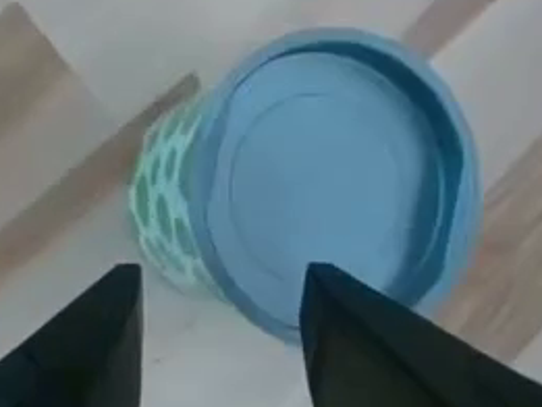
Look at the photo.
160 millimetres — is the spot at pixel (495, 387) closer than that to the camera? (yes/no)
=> Yes
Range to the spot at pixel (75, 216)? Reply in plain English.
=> About 170 millimetres.
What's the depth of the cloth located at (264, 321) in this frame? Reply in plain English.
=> I don't see any cloth in this image.
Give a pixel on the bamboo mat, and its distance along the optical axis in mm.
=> I can't find the bamboo mat in this picture.
